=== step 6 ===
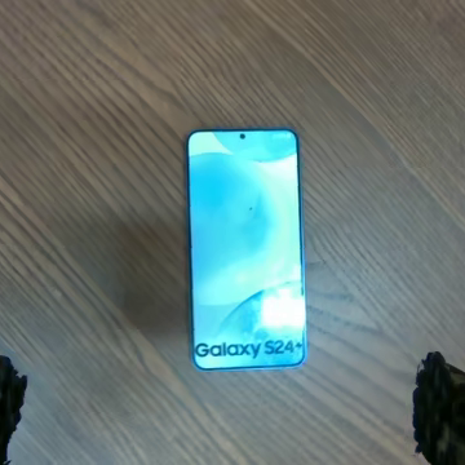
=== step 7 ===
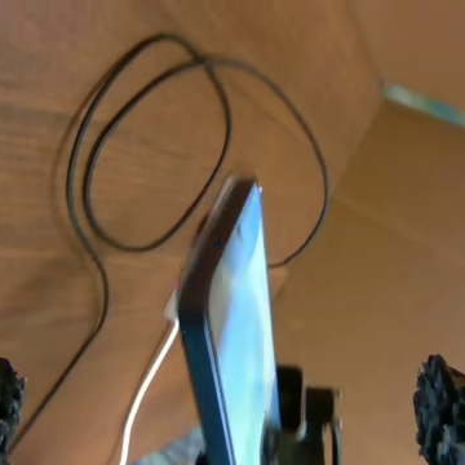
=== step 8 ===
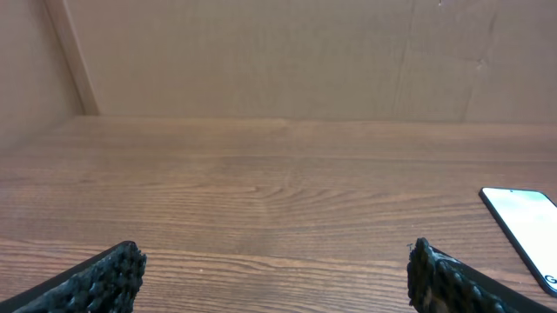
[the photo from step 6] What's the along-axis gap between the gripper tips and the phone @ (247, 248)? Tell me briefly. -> 17.3 centimetres in the pointing direction.
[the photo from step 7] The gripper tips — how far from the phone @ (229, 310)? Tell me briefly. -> Around 1.8 centimetres to the phone @ (229, 310).
